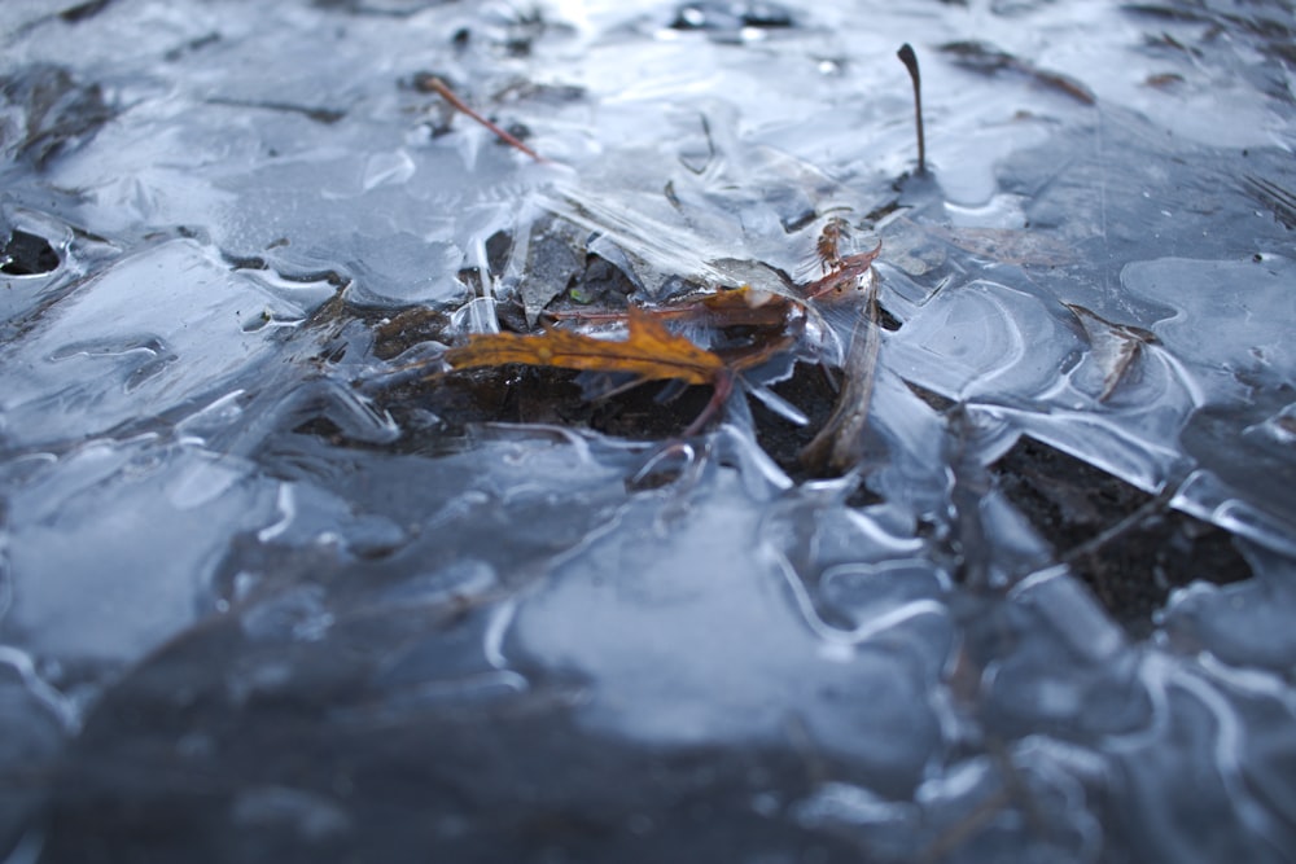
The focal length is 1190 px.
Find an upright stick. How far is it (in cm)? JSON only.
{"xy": [918, 100], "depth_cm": 37.4}
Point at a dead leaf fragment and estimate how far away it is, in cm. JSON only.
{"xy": [598, 354], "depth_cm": 29.9}
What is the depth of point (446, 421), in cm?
29.8
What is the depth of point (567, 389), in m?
0.307
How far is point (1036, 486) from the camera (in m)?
0.280
